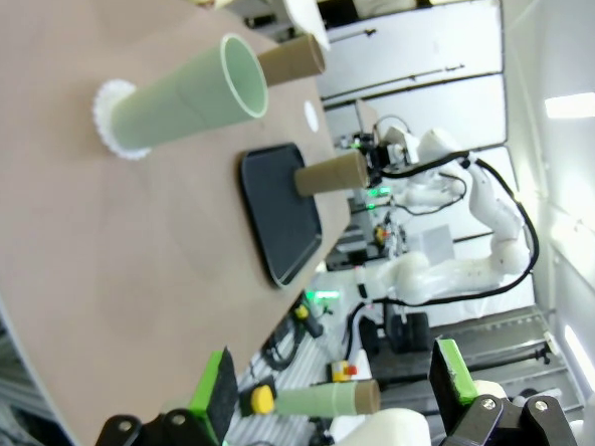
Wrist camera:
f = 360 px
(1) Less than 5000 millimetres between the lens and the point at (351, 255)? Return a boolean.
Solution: True
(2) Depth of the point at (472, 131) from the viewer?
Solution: Around 388.2 centimetres
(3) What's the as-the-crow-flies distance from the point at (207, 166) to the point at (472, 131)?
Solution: Around 412.6 centimetres
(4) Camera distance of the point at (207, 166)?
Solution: Around 53.3 centimetres
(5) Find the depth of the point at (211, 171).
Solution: Around 54.1 centimetres
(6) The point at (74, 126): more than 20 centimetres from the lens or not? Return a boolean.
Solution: True
